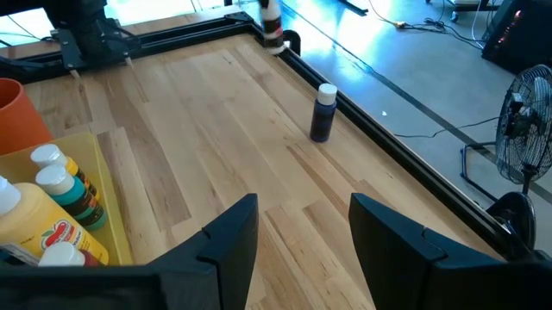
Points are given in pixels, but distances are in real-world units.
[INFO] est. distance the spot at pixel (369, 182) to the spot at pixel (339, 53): 2200 mm
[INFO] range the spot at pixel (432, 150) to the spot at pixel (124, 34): 1646 mm
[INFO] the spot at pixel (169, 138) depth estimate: 471 mm
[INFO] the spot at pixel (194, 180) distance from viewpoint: 416 mm
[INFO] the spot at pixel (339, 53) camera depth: 2394 mm
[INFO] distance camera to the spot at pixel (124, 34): 628 mm
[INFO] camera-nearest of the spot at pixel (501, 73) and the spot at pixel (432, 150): The spot at pixel (432, 150)
